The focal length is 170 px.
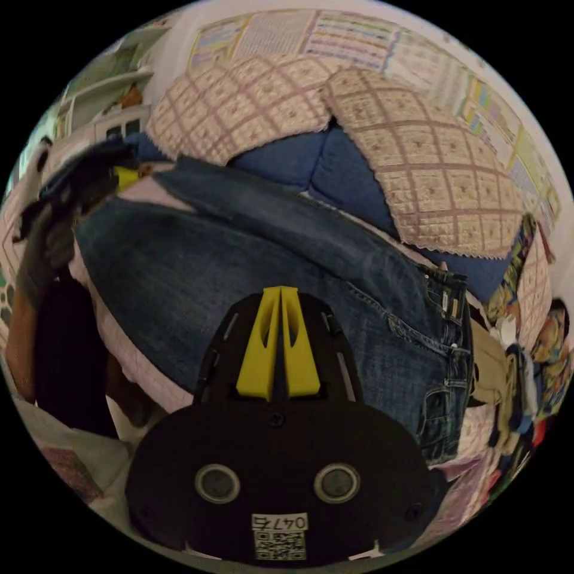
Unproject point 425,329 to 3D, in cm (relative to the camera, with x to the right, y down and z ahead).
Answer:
(42.3, 12.2, 40.7)

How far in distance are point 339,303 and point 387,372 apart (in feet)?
0.66

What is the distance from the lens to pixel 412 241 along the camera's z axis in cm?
64.7

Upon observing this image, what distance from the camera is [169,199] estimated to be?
0.52 m

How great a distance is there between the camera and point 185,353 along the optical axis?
0.860ft

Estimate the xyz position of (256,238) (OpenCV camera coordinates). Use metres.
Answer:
(-0.092, -0.147, 0.469)

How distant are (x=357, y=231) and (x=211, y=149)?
2.744 ft

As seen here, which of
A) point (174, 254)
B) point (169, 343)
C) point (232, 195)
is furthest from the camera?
point (232, 195)

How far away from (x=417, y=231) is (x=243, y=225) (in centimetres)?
73.4

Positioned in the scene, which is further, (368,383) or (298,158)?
(298,158)

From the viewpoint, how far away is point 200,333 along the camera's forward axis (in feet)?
0.95

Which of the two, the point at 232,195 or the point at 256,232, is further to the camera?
the point at 232,195

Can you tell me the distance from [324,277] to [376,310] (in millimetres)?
167

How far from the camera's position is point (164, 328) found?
0.28m

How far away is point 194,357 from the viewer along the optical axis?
0.860 ft

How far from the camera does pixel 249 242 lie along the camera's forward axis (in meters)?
0.46

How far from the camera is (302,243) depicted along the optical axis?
0.46 m

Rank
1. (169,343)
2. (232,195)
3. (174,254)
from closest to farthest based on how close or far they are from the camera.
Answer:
(169,343)
(174,254)
(232,195)

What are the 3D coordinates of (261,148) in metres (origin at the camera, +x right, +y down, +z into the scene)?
(-0.126, -0.654, 0.610)

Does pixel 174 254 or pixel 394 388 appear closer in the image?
pixel 394 388

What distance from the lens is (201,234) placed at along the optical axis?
43.9 cm

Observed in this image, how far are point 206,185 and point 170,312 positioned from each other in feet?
1.93

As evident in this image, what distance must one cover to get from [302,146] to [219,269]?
0.69m
